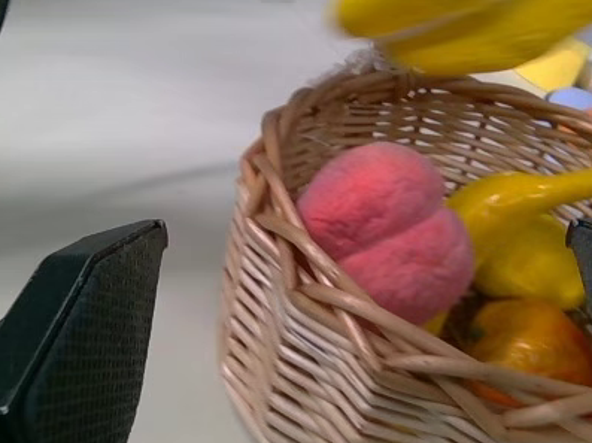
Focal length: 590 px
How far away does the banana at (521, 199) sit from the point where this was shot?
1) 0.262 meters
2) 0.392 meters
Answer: 1
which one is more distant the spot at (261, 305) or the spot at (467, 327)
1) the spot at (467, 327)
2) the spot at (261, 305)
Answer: 1
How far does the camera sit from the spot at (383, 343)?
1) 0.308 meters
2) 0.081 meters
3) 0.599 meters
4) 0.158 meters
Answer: 4
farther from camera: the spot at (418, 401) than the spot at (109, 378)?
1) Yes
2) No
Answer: 1
